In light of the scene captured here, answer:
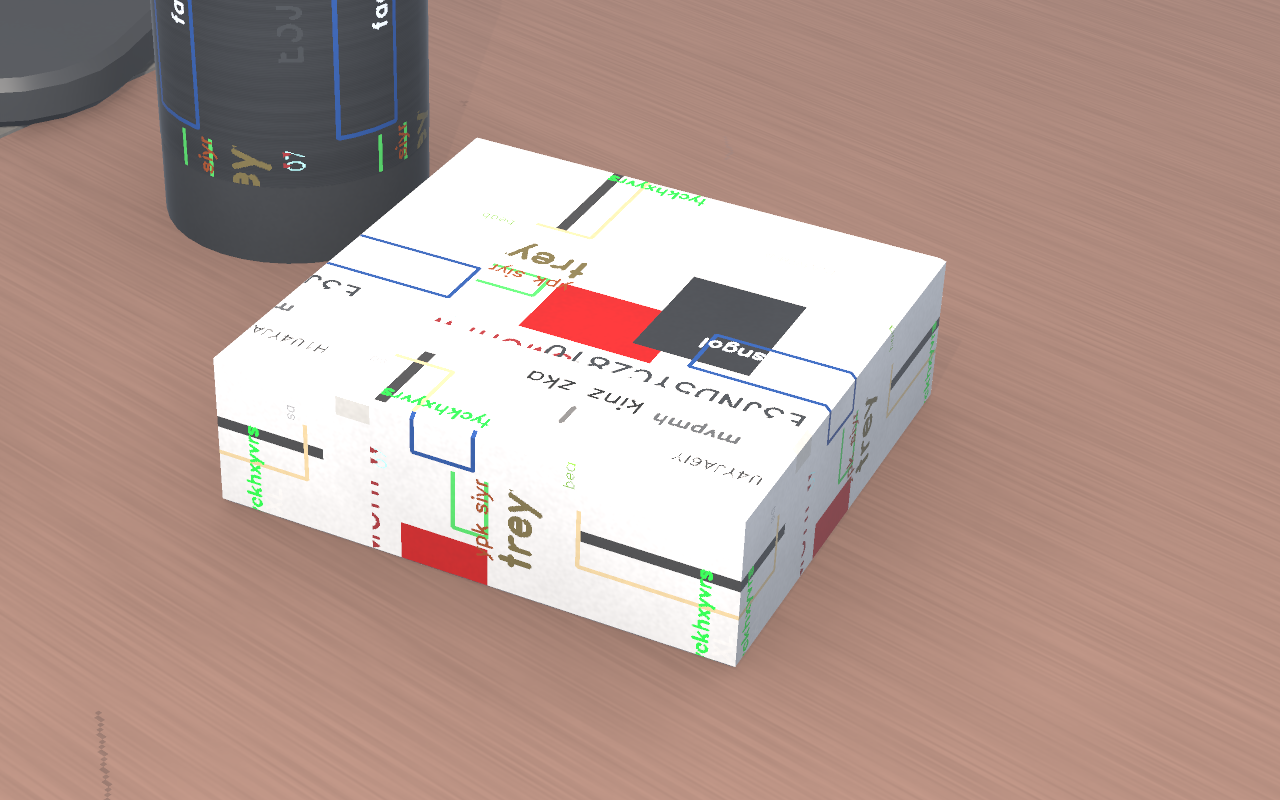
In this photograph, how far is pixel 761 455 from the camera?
346mm

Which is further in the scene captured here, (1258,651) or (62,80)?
(62,80)

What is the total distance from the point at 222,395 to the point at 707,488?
7.6 centimetres

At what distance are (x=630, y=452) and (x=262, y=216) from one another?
0.114 meters

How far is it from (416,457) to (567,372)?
0.083 feet

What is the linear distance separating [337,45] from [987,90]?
0.148 m

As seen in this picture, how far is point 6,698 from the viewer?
33.9 centimetres

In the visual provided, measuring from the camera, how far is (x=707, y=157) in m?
0.475

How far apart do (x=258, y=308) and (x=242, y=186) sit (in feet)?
0.072

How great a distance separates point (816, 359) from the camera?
368mm

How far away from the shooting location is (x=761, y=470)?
343 millimetres

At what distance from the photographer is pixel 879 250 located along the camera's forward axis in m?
0.395

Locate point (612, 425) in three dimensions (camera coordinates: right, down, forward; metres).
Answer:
(-0.004, 0.004, 0.351)

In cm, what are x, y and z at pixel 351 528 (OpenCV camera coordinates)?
(-4.2, 1.9, 36.8)

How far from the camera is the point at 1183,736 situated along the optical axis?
0.341 metres

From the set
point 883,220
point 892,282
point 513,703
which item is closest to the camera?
point 513,703

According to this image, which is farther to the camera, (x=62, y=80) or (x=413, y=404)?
(x=62, y=80)

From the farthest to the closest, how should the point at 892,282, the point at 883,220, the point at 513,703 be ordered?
the point at 883,220, the point at 892,282, the point at 513,703

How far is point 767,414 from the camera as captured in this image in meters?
0.355

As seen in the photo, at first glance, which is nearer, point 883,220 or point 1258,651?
point 1258,651

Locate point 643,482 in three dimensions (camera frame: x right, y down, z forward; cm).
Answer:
(0.0, 1.1, 34.0)

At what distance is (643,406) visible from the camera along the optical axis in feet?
1.167
